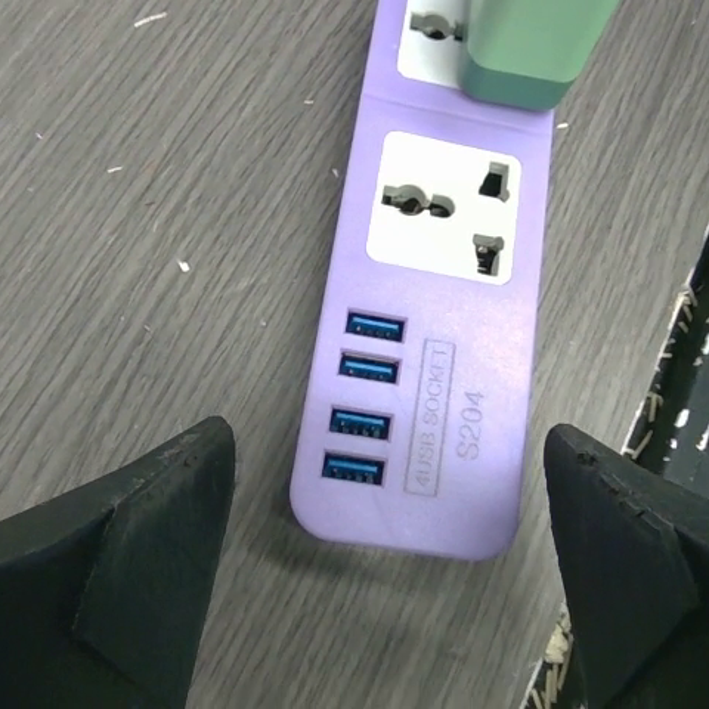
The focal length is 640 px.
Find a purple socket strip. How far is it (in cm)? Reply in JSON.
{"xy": [409, 458], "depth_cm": 13.3}
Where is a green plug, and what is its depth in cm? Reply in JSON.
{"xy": [531, 40], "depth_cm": 13.3}
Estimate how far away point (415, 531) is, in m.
0.13
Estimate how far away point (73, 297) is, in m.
0.16
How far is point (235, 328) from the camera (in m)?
0.17
